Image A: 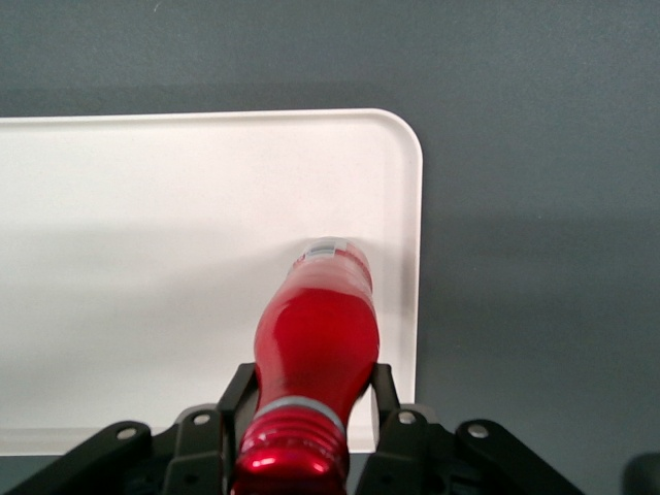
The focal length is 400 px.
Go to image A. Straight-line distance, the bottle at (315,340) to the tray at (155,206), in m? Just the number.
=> 0.201
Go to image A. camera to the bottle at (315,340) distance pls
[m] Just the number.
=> 0.138
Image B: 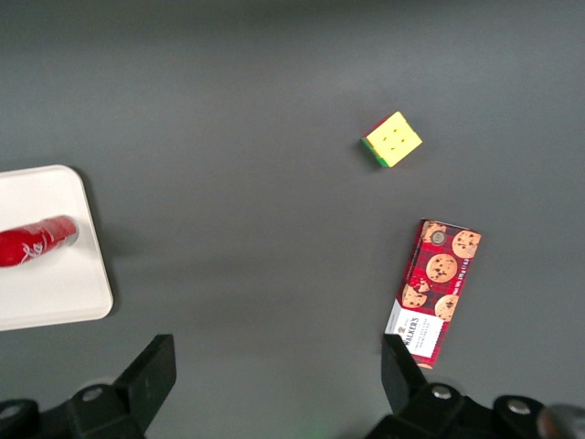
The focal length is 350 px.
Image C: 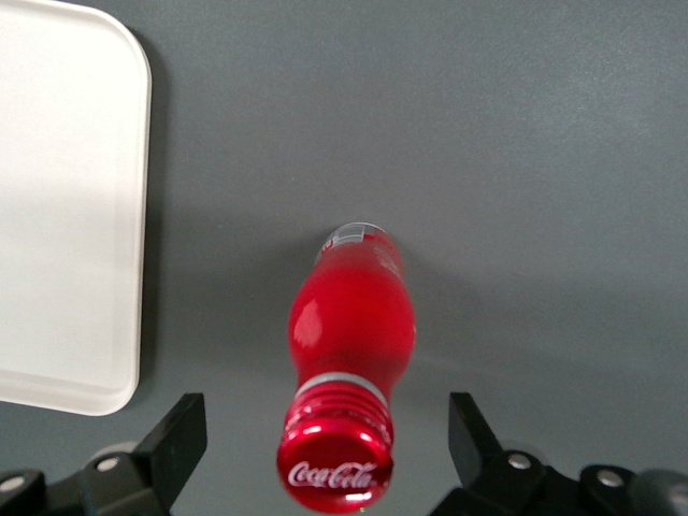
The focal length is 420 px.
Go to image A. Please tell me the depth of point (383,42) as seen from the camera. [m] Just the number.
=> 0.260
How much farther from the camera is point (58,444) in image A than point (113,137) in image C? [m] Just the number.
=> 0.077
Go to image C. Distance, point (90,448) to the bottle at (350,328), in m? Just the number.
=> 0.300
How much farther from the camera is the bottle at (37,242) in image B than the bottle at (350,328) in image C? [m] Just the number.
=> 0.340
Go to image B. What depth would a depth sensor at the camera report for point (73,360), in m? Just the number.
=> 0.639
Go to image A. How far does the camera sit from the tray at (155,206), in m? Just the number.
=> 0.285
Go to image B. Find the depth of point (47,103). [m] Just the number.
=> 0.549
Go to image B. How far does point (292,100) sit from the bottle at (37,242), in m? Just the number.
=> 0.415
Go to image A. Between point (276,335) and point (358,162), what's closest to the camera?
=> point (276,335)
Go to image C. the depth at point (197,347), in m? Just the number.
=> 0.296
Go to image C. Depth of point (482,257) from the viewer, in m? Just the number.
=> 0.274
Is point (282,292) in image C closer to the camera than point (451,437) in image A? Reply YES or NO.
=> NO.
